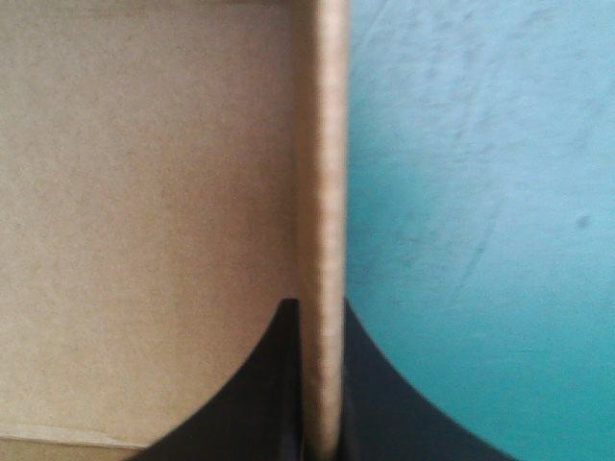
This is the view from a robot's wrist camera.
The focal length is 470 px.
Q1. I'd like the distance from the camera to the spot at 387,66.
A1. Approximately 16.7 centimetres.

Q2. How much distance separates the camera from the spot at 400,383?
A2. Approximately 8.1 centimetres.

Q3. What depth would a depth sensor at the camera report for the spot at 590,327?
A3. Approximately 19.2 centimetres.

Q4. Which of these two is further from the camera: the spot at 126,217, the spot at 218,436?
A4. The spot at 126,217.

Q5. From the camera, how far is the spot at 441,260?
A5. Approximately 18.6 centimetres.

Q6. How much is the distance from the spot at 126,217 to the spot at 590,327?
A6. Approximately 18.3 centimetres.

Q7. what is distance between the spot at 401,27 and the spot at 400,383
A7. Approximately 12.5 centimetres.

